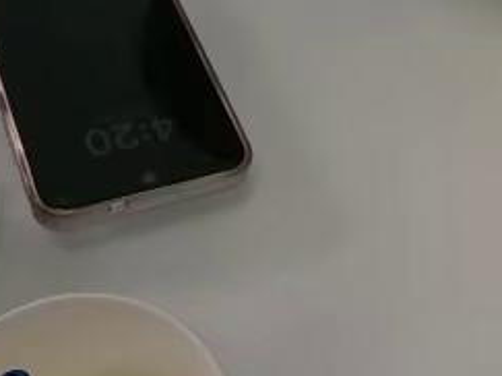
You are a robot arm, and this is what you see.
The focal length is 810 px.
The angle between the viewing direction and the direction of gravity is 35 degrees.
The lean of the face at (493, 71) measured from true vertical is 90 degrees.
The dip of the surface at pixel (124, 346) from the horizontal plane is 83 degrees.
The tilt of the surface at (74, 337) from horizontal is 81 degrees.
